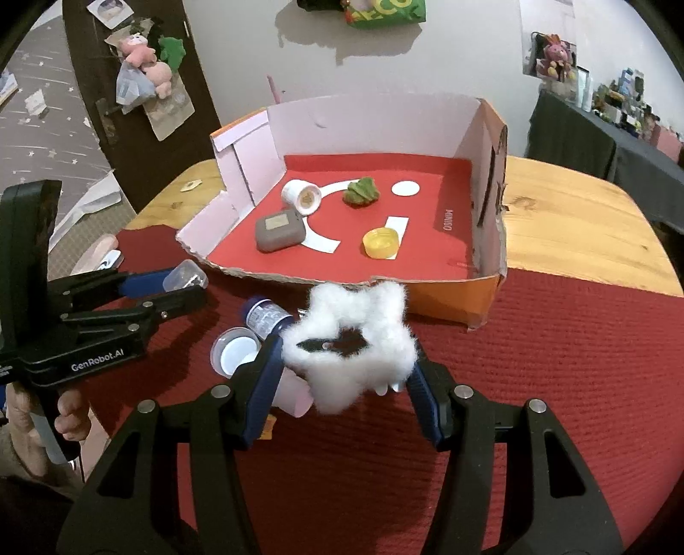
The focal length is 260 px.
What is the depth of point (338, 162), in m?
0.33
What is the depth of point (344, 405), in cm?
9.4
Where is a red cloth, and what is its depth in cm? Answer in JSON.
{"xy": [355, 480], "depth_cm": 11.4}
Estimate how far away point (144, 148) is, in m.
0.96
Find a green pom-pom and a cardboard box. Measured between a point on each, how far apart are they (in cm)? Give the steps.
Green pom-pom: at (362, 193), depth ≈ 26.4 cm
Cardboard box: at (445, 143), depth ≈ 26.1 cm
Gap across the image ≈ 11.9 cm
Depth gap = 26.4 − 26.1 = 0.3 cm
Distance = √(gap across the image² + depth gap²) = √(11.9² + 0.3²) = 11.9 cm
